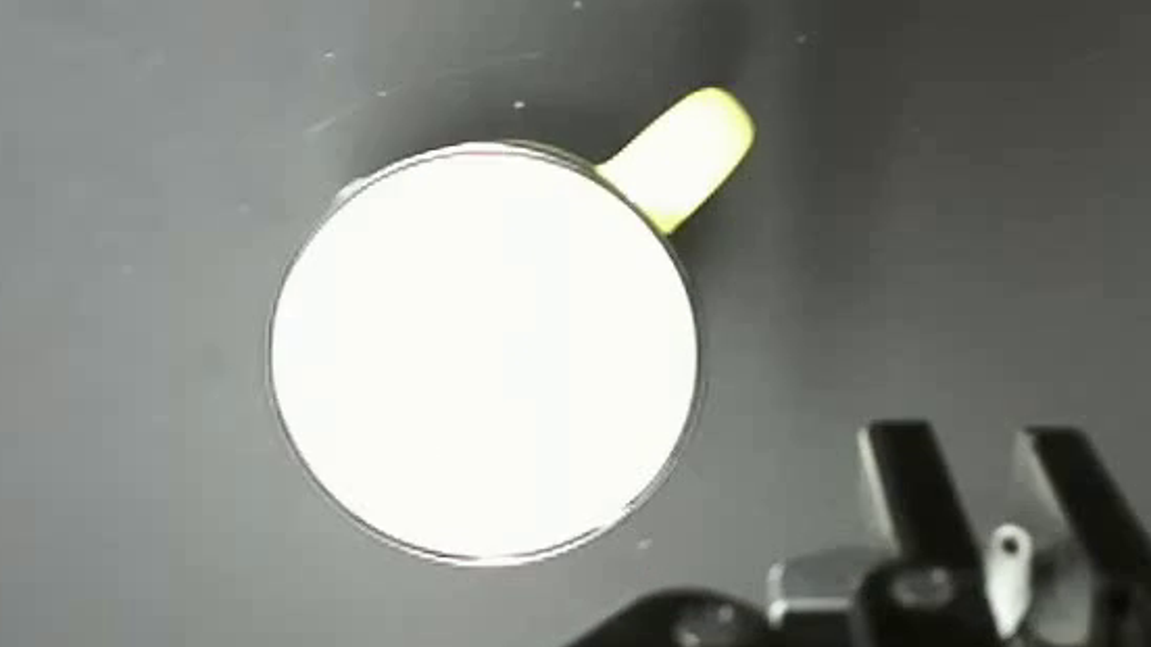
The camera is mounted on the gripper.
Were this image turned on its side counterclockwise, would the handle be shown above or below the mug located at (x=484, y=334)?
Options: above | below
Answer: above
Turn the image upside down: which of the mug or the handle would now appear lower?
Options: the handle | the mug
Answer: the handle
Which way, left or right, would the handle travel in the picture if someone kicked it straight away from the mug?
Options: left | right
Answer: right
